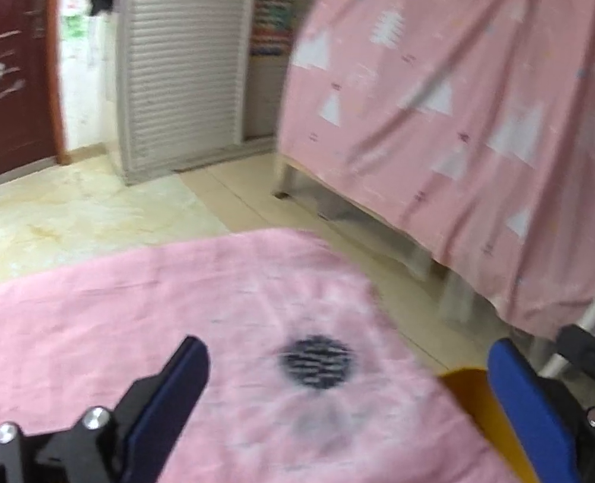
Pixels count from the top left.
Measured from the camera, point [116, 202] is 176.6 cm away.
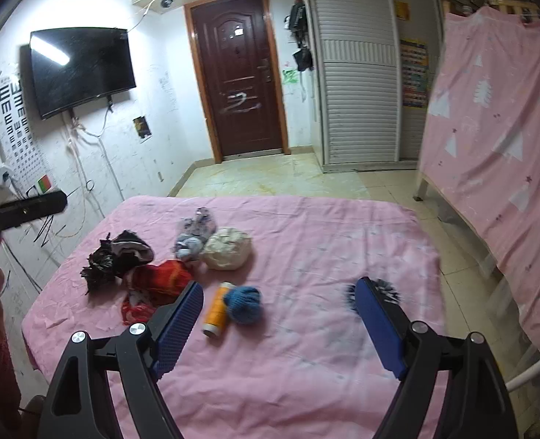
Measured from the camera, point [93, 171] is 104.7 cm away.
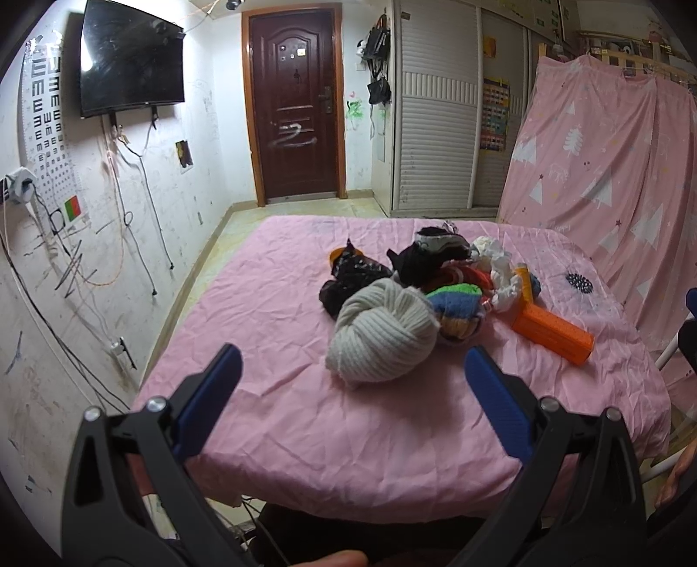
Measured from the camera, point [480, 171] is 208.6 cm away.
